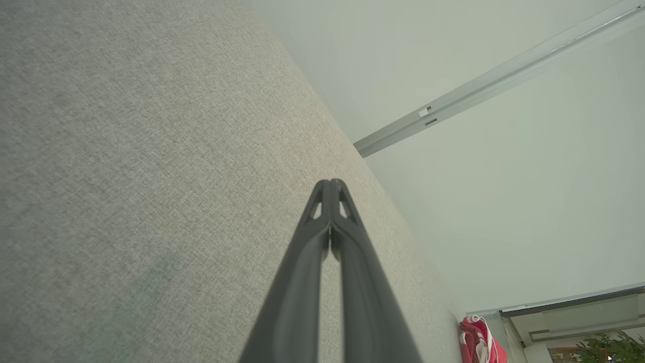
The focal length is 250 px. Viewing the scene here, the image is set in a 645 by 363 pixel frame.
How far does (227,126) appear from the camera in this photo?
0.688ft

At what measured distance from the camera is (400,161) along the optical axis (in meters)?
0.75

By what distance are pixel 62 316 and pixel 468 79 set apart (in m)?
0.70

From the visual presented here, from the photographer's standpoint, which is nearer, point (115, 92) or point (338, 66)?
point (115, 92)

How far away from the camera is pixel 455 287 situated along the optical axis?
1.04 m

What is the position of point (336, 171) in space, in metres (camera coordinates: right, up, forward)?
(0.019, 0.005, 0.331)

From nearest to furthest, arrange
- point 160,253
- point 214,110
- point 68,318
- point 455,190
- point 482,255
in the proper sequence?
point 68,318, point 160,253, point 214,110, point 455,190, point 482,255

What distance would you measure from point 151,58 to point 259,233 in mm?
155

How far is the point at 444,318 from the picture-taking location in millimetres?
445

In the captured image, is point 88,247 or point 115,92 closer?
point 88,247

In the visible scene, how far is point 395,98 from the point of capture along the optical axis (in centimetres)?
62.9

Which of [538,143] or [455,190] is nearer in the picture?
[538,143]

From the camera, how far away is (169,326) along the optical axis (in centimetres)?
13.0

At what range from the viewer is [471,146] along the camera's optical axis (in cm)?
66.4

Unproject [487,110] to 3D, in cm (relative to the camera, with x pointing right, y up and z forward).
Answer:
(40.4, 15.9, 59.6)

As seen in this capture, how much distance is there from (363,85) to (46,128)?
0.60 meters

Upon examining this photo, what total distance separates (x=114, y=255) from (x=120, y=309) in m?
0.03

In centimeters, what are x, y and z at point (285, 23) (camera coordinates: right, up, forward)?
(-8.6, 35.9, 57.8)

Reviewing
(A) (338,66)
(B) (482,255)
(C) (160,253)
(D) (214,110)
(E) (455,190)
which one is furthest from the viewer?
(B) (482,255)

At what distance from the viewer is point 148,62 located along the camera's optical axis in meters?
0.17

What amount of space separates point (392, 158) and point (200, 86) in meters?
0.63

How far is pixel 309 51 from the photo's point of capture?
0.60 metres

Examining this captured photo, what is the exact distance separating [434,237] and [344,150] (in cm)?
69.6
